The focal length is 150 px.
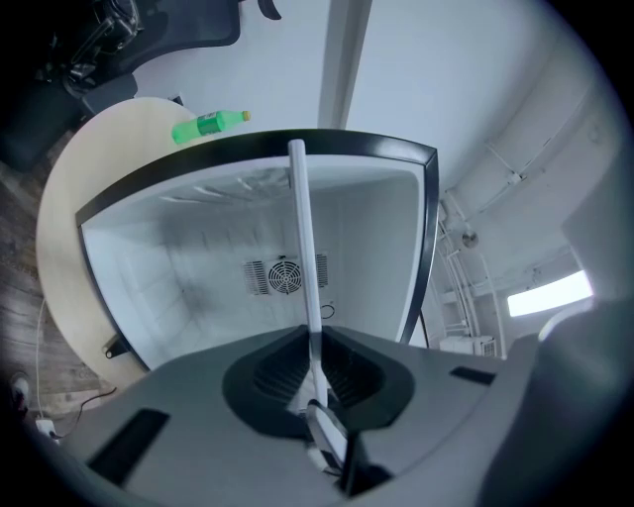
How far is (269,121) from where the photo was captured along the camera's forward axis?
663 millimetres

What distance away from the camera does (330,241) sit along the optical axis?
333 millimetres

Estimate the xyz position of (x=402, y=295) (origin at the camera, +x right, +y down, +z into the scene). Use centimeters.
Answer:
(9.9, 5.0, 15.6)

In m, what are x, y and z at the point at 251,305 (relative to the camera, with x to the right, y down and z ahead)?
(-0.166, 0.134, 0.349)

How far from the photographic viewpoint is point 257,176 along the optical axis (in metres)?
0.110

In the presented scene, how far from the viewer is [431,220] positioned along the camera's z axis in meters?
0.126

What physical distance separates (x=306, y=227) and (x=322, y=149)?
60mm

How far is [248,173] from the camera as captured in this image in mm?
100

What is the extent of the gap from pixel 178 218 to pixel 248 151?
30.7 cm

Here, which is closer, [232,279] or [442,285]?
[232,279]

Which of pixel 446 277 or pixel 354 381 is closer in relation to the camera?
pixel 354 381

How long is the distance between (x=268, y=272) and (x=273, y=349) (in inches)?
10.74

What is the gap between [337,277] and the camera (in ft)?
1.188

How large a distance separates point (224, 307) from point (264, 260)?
6.93 inches

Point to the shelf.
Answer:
(303, 248)

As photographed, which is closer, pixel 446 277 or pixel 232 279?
pixel 232 279

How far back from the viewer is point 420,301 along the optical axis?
155 millimetres

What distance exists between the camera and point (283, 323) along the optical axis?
37.7 cm
